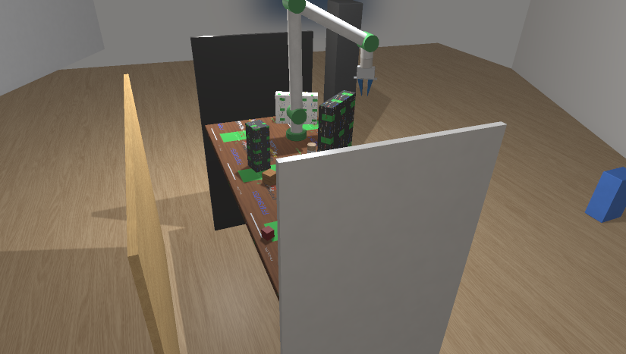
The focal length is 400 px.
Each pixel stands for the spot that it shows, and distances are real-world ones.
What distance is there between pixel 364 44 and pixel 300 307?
3.960 feet

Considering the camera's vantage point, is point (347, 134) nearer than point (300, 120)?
Yes

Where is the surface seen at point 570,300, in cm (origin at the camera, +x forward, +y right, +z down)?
(203.2, 131.3, 63.0)

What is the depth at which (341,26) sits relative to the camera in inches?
67.53

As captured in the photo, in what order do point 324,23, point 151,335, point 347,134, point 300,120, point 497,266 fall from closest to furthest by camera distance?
point 151,335 < point 347,134 < point 324,23 < point 300,120 < point 497,266

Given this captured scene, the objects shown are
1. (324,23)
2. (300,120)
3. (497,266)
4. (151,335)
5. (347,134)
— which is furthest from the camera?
(497,266)

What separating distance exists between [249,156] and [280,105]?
0.48 meters

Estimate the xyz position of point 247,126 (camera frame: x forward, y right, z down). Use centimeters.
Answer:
(158.4, -25.9, -20.2)

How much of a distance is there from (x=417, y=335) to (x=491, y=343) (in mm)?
650

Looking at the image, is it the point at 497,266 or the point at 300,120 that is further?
the point at 497,266

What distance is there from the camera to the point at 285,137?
194.1cm

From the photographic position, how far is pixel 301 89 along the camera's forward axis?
181.1 centimetres

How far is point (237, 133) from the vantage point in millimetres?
1964

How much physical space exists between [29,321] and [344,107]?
5.680ft

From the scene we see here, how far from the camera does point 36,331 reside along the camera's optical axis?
1.80m

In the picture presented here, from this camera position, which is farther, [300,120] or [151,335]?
[300,120]

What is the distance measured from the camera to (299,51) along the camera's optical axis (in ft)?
5.62

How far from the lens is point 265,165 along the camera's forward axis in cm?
165.4

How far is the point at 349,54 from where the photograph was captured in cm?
270.3

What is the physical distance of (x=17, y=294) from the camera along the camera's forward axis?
1981 mm

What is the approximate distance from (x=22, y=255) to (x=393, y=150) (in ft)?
7.42

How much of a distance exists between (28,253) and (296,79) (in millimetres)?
1790

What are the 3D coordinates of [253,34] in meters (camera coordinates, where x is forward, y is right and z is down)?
(1.960, -0.290, -0.701)
